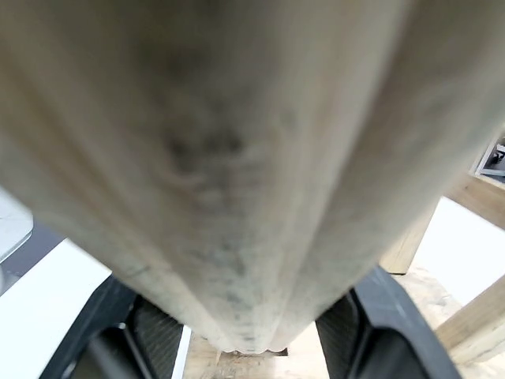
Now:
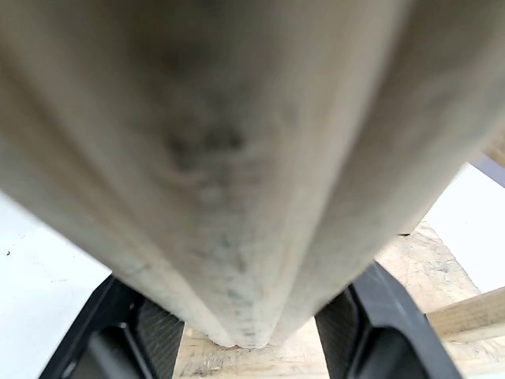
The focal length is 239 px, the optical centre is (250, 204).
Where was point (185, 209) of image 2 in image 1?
moved
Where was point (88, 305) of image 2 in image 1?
on the gripper
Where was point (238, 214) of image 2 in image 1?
moved
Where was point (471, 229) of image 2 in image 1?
out of view
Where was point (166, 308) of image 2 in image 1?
on the gripper
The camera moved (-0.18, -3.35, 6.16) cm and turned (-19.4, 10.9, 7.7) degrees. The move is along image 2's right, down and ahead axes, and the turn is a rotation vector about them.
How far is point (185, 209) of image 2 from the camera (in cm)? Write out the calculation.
In image 1: it moved, so can't triangulate
Depth ≈ 4.5 cm
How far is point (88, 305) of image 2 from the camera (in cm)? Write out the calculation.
In image 1: it moves with the camera, so can't triangulate
Depth ≈ 6.0 cm
